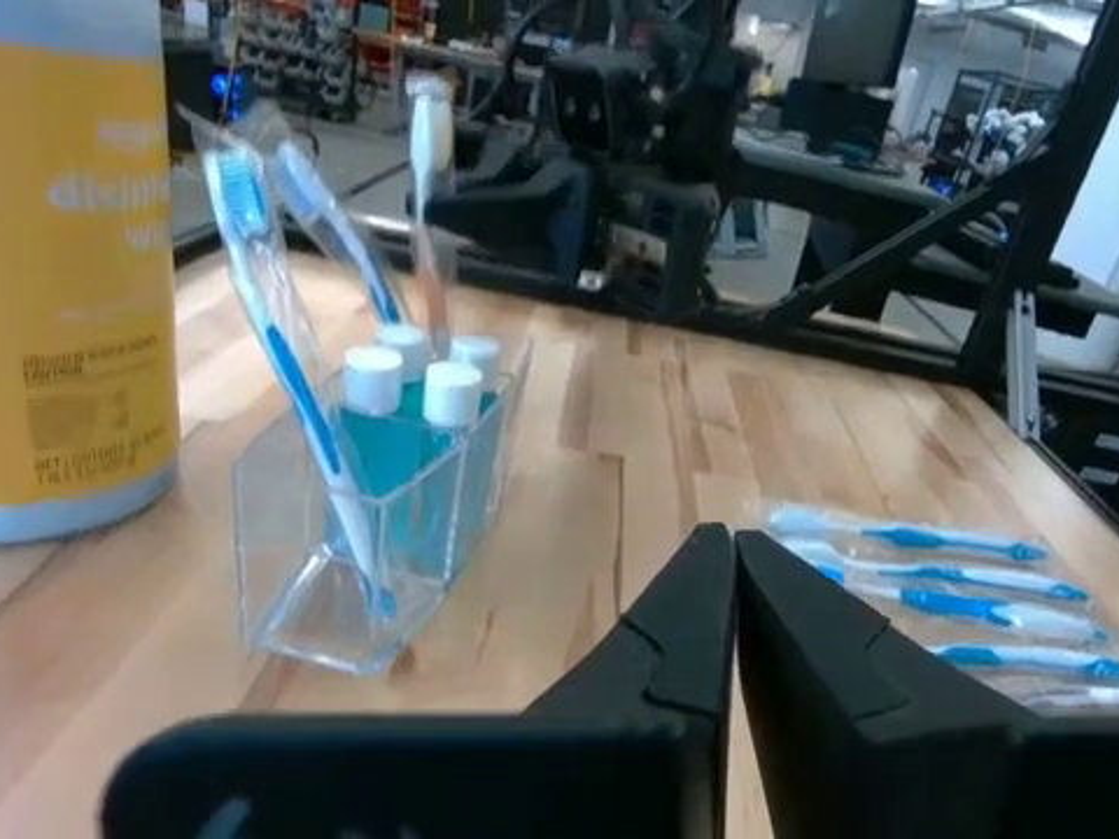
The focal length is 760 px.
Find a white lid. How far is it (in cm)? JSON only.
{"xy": [453, 392], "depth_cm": 31.0}
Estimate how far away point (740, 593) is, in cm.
9.1
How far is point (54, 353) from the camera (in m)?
0.28
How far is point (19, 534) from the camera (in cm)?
29.5
